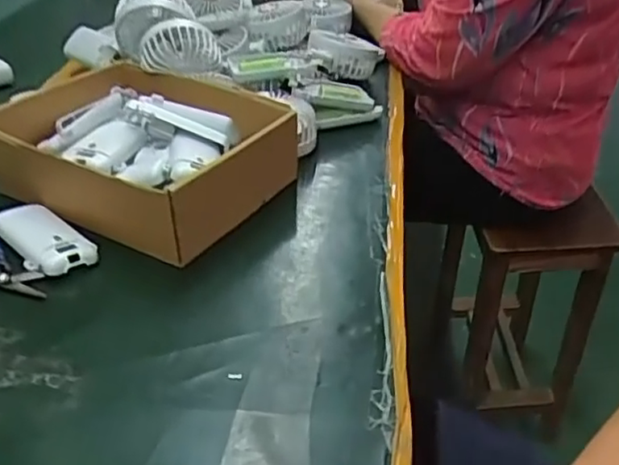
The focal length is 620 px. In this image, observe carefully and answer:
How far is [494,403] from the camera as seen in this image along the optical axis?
1092mm

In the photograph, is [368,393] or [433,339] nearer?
[368,393]

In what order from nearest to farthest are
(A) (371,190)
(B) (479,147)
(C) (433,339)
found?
(A) (371,190) < (B) (479,147) < (C) (433,339)

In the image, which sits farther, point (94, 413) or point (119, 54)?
point (119, 54)

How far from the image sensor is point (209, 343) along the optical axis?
1.416 feet

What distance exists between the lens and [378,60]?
83.1 centimetres

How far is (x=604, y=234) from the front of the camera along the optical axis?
897 mm

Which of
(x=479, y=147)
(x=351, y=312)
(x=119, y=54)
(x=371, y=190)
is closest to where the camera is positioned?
(x=351, y=312)

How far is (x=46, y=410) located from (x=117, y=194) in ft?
0.554

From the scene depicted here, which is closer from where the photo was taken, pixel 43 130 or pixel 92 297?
pixel 92 297

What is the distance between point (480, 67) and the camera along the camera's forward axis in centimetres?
76.4

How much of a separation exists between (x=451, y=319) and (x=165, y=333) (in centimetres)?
96.4

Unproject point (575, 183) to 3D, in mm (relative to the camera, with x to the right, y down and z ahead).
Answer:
(391, -71, 877)

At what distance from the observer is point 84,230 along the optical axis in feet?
1.692

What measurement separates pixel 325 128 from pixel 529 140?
0.302 m

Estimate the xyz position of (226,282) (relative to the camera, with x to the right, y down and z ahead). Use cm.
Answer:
(-6.1, 4.0, 48.2)

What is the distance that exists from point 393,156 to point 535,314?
0.808 metres

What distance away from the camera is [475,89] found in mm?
802

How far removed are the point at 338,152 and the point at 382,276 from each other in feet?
0.690

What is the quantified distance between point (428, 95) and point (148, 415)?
634 millimetres

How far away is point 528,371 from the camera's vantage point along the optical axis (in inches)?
53.79

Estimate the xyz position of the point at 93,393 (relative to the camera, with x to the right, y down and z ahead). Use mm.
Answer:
(-133, 101, 396)

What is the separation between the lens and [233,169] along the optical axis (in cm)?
52.4
